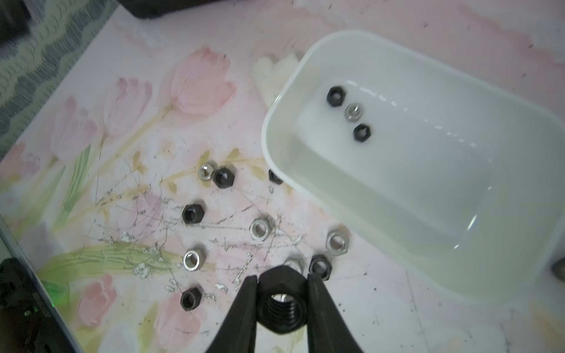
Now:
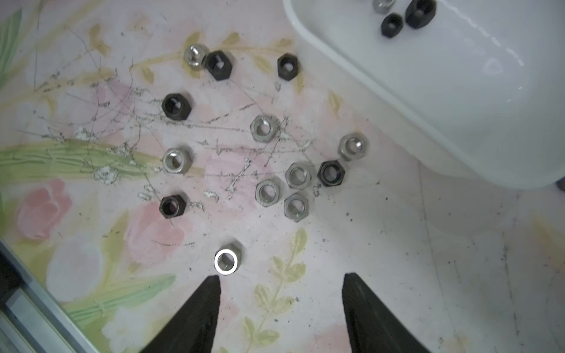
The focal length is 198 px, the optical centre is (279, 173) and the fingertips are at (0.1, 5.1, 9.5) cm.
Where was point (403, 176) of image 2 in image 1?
[388, 266]
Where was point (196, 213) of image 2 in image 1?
[209, 304]
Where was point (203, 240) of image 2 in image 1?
[215, 329]
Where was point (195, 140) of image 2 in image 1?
[208, 239]
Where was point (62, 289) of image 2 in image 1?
out of view
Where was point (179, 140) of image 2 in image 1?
[195, 239]
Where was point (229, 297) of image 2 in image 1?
out of view
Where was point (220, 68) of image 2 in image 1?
[226, 179]
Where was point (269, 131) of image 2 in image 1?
[264, 233]
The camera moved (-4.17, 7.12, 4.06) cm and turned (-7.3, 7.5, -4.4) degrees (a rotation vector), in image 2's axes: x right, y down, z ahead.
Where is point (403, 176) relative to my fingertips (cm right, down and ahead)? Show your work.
Same point in image 1: (388, 266)
Lens distortion: small, but non-square pixels can throw off triangulation
Depth by eye ≈ 20.1 cm
Right of the camera = (x − centre x) × depth / focal length = (403 − 279) × 20.1 / 198 = 12.6 cm
Down from the camera = (y − centre y) × depth / focal length = (176 − 173) × 20.1 / 198 = 0.3 cm
From the fingertips = (right, down, depth) − fingertips = (12.6, 0.3, 20.1) − (0.1, 5.1, 9.5) = (12.5, -4.8, 10.6) cm
Between the fingers? no
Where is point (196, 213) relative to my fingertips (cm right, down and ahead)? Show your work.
Same point in image 1: (209, 304)
Lens distortion: small, but non-square pixels can throw off triangulation
Depth by eye ≈ 20.6 cm
Right of the camera ≈ -8.6 cm
Down from the camera ≈ 3.9 cm
From the fingertips = (right, down, depth) − fingertips = (-8.6, 3.9, 20.6) − (0.1, 5.1, 9.5) = (-8.7, -1.2, 11.1) cm
Between the fingers? no
